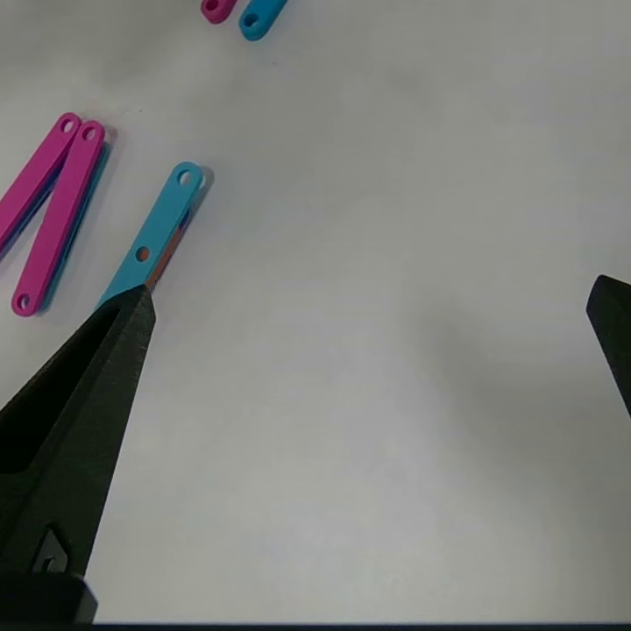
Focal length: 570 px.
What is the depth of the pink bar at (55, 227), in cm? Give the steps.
True size ≈ 12.9 cm
Edge pixels: (22, 315), (96, 122)
Size in the image = √((96 - 22)² + (315 - 122)²) = 207 px
Distance = focal length × true size / size in the image = 570 × 12.9 / 207 = 35.5 cm
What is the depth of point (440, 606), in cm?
24.7
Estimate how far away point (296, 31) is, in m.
0.341
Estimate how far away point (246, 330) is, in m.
0.305
